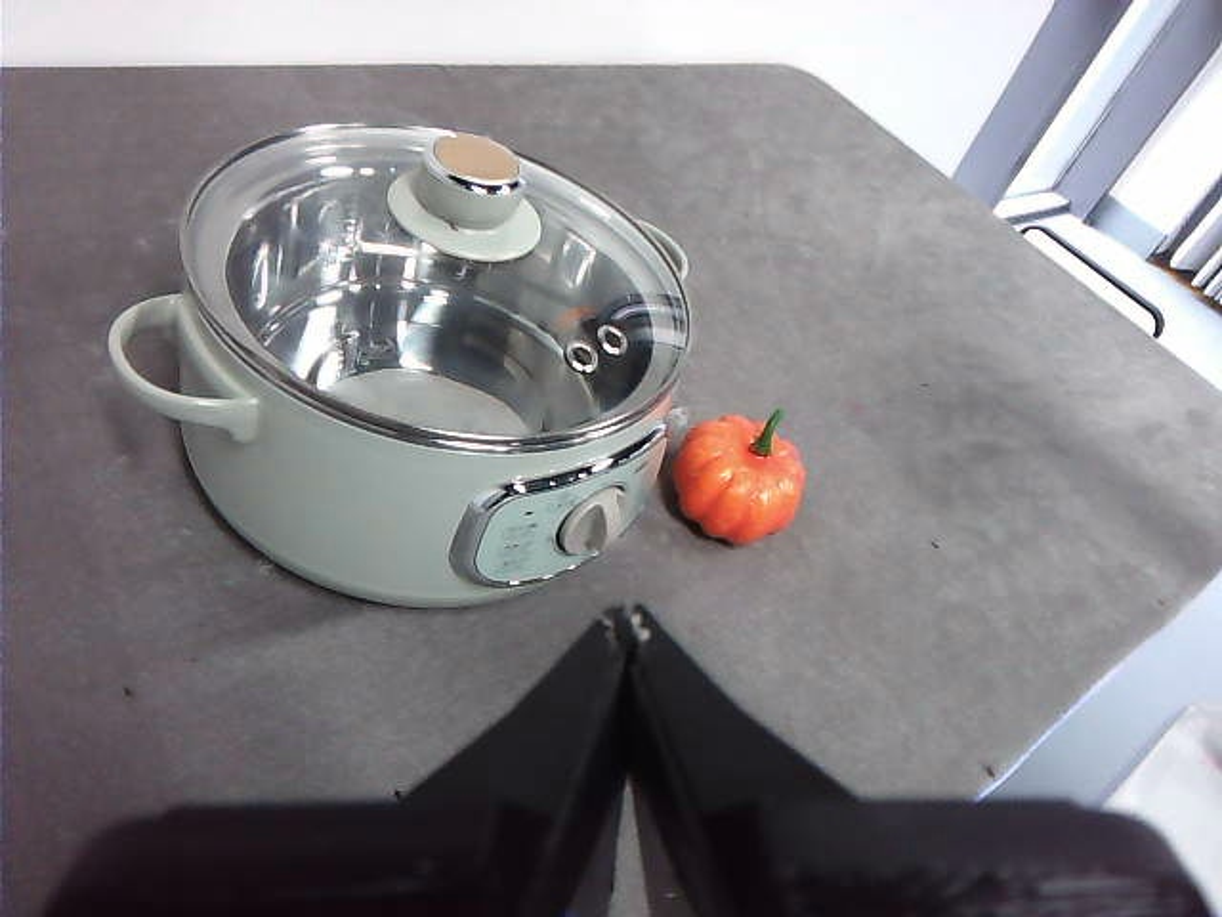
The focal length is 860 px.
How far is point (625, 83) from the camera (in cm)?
98.9
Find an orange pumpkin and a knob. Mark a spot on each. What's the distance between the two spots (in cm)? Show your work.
Orange pumpkin: at (739, 476), depth ≈ 51.6 cm
Knob: at (596, 520), depth ≈ 40.2 cm
Offset in the image plane ≈ 8.4 cm
Depth offset = 51.6 − 40.2 = 11.4 cm
Total distance = √(offset in the image plane² + depth offset²) = √(8.4² + 11.4²) = 14.2 cm
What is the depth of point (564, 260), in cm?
49.4
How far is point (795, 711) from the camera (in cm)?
47.1
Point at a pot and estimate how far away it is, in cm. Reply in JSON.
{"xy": [430, 335], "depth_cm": 52.6}
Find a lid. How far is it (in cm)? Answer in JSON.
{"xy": [434, 287], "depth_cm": 49.7}
